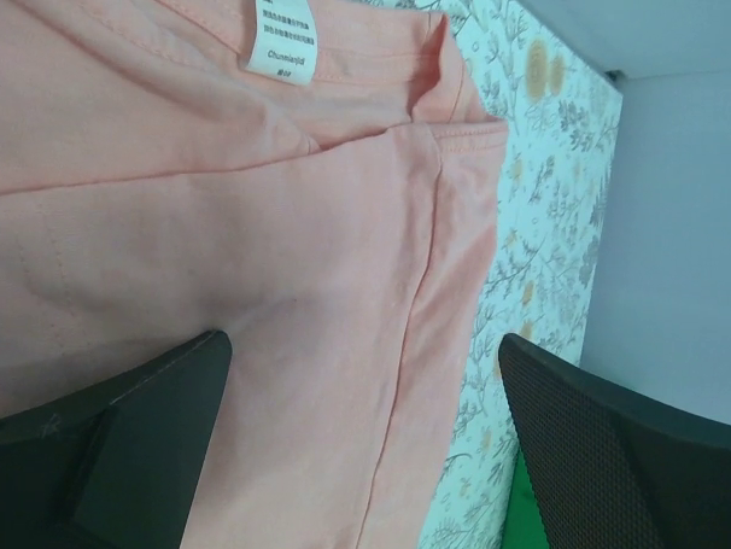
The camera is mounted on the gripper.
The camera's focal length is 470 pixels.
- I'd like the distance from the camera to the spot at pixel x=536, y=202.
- The depth is 35.8 centimetres.
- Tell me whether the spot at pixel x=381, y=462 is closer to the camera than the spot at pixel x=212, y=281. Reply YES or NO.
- NO.
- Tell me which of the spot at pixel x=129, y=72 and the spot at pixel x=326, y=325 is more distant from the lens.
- The spot at pixel x=326, y=325 is further away.
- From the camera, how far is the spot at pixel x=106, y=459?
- 8.1 centimetres or so.
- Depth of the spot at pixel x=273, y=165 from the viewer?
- Estimated at 14.7 centimetres.
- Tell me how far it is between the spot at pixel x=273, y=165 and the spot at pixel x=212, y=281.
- Approximately 4.0 centimetres.
